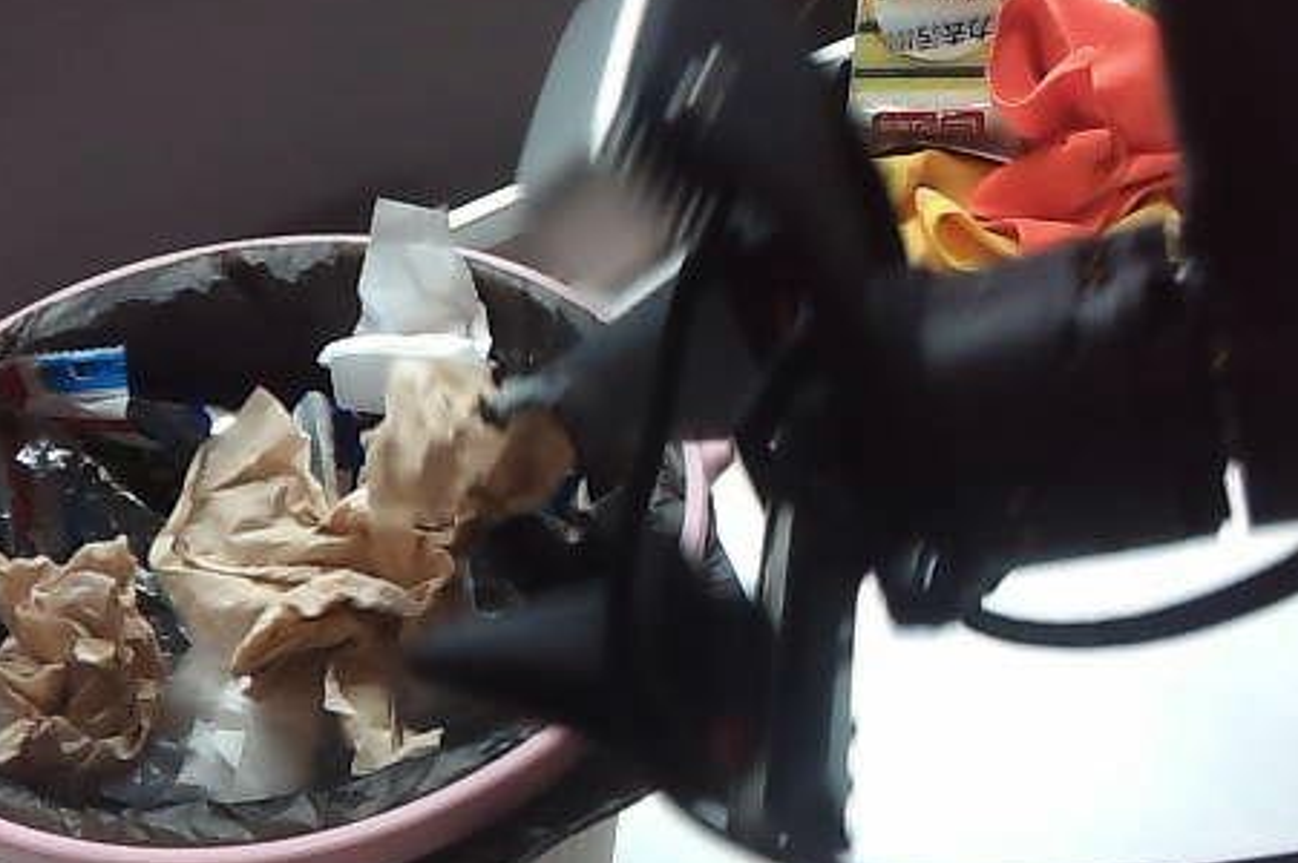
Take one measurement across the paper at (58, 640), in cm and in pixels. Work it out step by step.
True size ≈ 5.3 cm
Edges: (53, 563), (68, 778)
Size in pixels = √((68 − 53)² + (778 − 563)²) = 216 px
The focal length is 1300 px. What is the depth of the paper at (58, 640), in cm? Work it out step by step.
Depth = focal length × true size ÷ size in pixels = 1300 × 5.3 ÷ 216 = 31.9 cm
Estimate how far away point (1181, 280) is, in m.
0.21
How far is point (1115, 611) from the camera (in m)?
0.64
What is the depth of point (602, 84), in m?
0.20
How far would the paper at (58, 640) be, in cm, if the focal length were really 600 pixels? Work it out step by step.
Depth = focal length × true size ÷ size in pixels = 600 × 5.3 ÷ 216 = 14.7 cm
